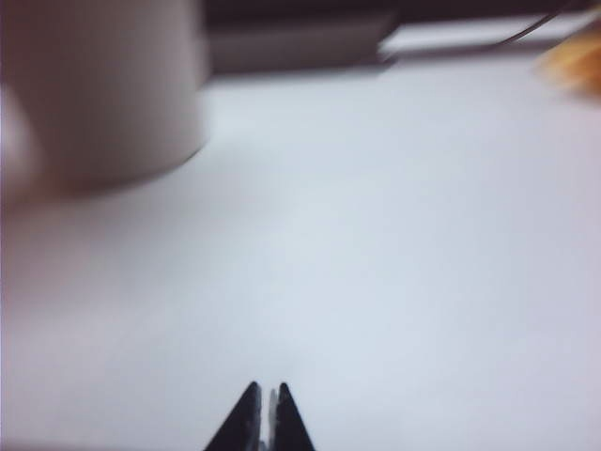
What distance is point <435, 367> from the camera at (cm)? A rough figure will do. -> about 24cm
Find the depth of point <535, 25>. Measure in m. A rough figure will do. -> about 0.69m
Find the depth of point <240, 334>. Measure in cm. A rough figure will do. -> about 28cm
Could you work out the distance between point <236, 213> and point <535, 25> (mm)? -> about 609mm
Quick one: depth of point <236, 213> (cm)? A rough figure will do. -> about 39cm
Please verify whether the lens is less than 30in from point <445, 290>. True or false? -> true
